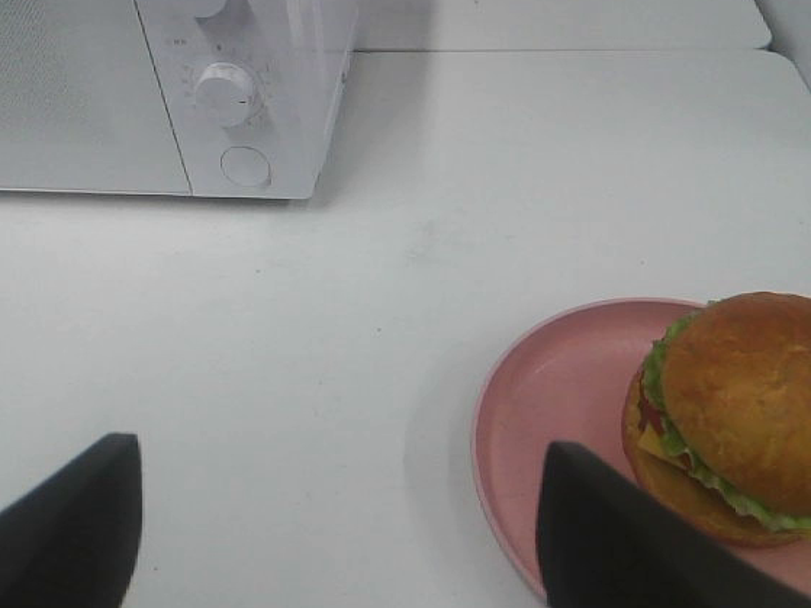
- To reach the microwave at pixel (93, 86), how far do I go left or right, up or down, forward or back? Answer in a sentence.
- Expressed in the hand's own frame, the displacement to the microwave is 15.9 centimetres left, 3.1 centimetres up and 40.2 centimetres forward.
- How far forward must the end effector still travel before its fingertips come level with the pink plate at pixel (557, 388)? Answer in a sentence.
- Projected onto the approach axis, the distance from the fingertips to the pink plate comes to 27.1 centimetres.
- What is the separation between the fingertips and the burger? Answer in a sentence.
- The Euclidean distance from the gripper fingertips to the burger is 24.6 centimetres.
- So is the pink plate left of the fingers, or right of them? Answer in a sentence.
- Aligning the TCP with the pink plate requires a shift to the right.
